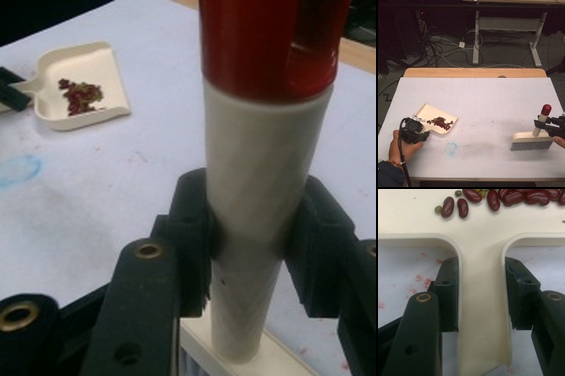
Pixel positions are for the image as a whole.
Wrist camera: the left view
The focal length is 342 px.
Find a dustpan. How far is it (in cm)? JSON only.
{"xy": [100, 66], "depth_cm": 47.4}
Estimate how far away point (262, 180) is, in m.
0.073
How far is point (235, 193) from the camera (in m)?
0.077
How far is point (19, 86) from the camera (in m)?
0.420
